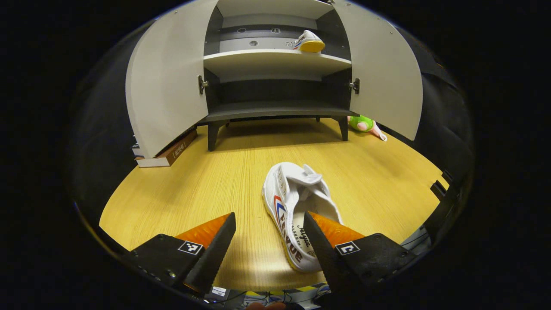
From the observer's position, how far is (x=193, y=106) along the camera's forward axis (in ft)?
0.726

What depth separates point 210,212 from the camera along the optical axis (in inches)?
7.37

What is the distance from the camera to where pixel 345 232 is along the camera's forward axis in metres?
0.091

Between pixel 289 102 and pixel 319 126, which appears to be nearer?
pixel 289 102

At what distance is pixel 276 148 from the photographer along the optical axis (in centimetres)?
37.0

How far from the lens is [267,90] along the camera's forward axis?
47.6 centimetres

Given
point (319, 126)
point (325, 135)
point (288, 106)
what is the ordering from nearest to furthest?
point (288, 106) → point (325, 135) → point (319, 126)

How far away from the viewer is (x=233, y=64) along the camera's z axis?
29.7 cm

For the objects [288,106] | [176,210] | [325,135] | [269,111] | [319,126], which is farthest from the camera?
[319,126]

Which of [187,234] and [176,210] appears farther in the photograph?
[176,210]

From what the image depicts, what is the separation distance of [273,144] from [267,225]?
0.863ft

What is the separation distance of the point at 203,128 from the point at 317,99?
0.508 m

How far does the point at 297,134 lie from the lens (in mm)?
443

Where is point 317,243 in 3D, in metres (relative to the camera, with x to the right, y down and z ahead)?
(0.037, 0.084, 0.092)

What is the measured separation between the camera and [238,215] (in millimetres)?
188

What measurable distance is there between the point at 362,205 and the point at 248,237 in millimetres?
190

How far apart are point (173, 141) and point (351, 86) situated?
56.7 centimetres

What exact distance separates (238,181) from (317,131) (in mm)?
345

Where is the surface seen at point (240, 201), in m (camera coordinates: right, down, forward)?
(-0.056, 0.083, 0.213)

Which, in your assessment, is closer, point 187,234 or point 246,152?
point 187,234

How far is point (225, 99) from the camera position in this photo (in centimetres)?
47.1

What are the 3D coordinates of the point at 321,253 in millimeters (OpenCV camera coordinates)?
(38, 87, 80)

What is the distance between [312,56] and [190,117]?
0.331 metres
